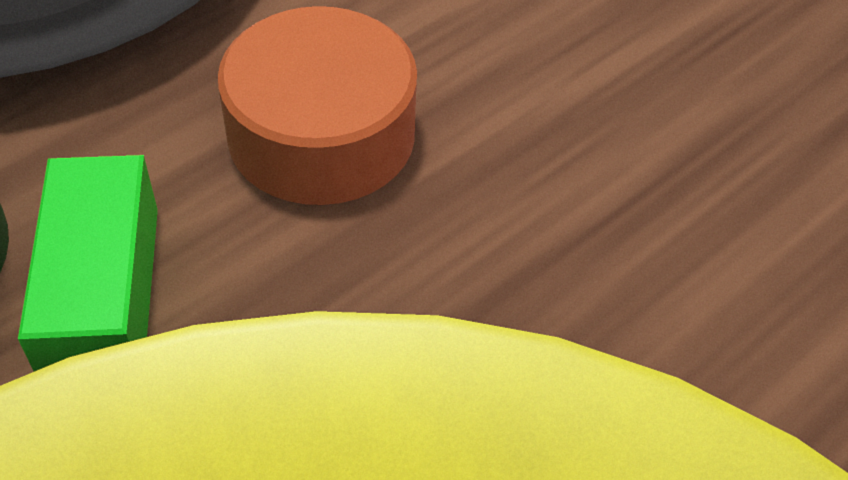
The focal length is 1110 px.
Estimate the distance that separates the block near (89, 259) and the cylinder near (318, 104). Tell me briefly.
=> That's roughly 2.3 inches.
How far back from the lens is the point at (384, 298)? Tell me briefly.
=> Its depth is about 9.4 inches.
Does the cylinder near (318, 104) lie beyond 7 inches of the camera?
=> Yep.
Estimate the real-world distance between the point at (374, 371) and the point at (253, 335). Tell me briefly.
=> Just about 0.9 inches.
